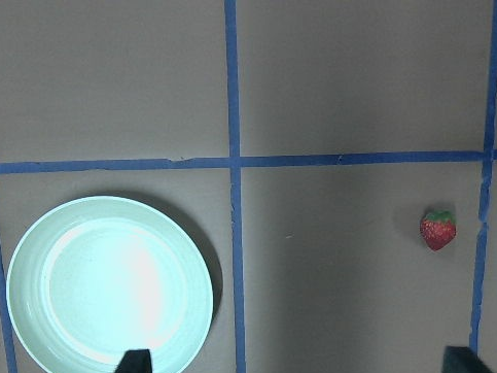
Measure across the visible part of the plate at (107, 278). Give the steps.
True span ~ 19.6 cm
Edges: (7, 304), (210, 282)
Span in the image = sqrt((210 - 7)**2 + (304 - 282)**2) = 204 px
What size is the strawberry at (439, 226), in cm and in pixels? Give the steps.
True span ~ 3.3 cm
Edges: (423, 238), (454, 217)
Span in the image = sqrt((454 - 423)**2 + (238 - 217)**2) = 37 px
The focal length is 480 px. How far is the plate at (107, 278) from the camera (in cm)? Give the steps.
Depth = focal length * true span / span in the image = 480 * 19.6 / 204 = 46.1 cm
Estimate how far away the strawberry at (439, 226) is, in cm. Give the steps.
Depth = focal length * true span / span in the image = 480 * 3.3 / 37 = 42.8 cm
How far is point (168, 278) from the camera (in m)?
0.473
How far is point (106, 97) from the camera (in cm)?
44.3
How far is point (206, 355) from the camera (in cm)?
49.5
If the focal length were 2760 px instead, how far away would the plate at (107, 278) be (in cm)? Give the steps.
Depth = focal length * true span / span in the image = 2760 * 19.6 / 204 = 265.2 cm
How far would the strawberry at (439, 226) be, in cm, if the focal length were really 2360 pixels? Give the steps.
Depth = focal length * true span / span in the image = 2360 * 3.3 / 37 = 210.5 cm
